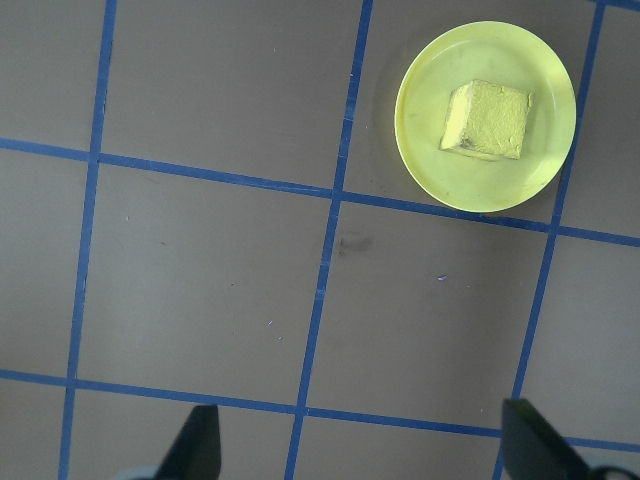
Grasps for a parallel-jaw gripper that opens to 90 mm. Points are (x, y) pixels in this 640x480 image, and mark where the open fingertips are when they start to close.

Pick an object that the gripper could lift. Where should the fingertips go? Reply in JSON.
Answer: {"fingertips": [[479, 166], [485, 78]]}

